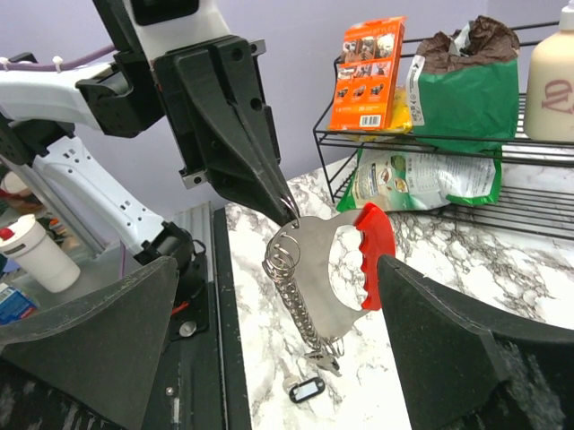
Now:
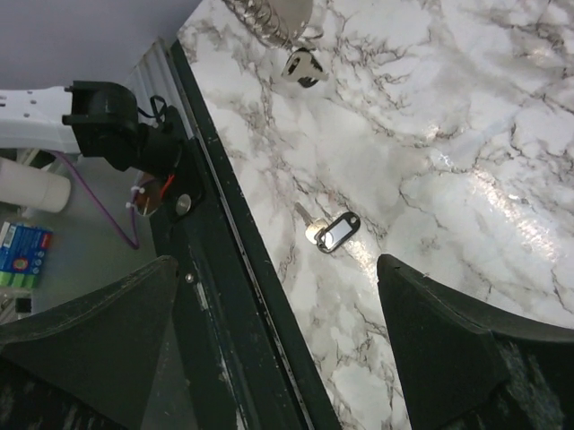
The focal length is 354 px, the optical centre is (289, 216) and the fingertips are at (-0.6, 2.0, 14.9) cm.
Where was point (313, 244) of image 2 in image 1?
[286, 393]
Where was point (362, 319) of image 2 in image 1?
out of view
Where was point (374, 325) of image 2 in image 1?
out of view
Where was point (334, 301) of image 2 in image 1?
out of view
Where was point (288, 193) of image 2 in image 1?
[277, 349]
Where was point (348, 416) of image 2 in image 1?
out of view
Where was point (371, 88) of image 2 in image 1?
[353, 299]
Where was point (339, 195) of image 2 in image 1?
[314, 363]
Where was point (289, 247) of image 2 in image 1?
[265, 390]
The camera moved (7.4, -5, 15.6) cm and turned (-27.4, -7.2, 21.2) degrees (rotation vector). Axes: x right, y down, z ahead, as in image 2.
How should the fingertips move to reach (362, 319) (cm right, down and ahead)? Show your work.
Same point in image 1: out of view, so can't triangulate
Depth by eye ≈ 29.9 cm
Right of the camera = (x - centre x) * depth / focal length = (362 - 289) * 29.9 / 354 = 6.2 cm
Down from the camera = (y - centre y) * depth / focal length = (319 - 216) * 29.9 / 354 = 8.7 cm
From the fingertips = (right, down, depth) - fingertips = (6.2, 8.7, 29.9) - (-0.6, 2.0, 14.9) = (6.8, 6.7, 15.0) cm
Between the fingers? no
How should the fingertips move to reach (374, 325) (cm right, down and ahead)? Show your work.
Same point in image 1: out of view, so can't triangulate
Depth by eye ≈ 29.2 cm
Right of the camera = (x - centre x) * depth / focal length = (374 - 289) * 29.2 / 354 = 7.0 cm
Down from the camera = (y - centre y) * depth / focal length = (325 - 216) * 29.2 / 354 = 9.0 cm
From the fingertips = (right, down, depth) - fingertips = (7.0, 9.0, 29.2) - (-0.6, 2.0, 14.9) = (7.6, 7.0, 14.3) cm
Between the fingers? no
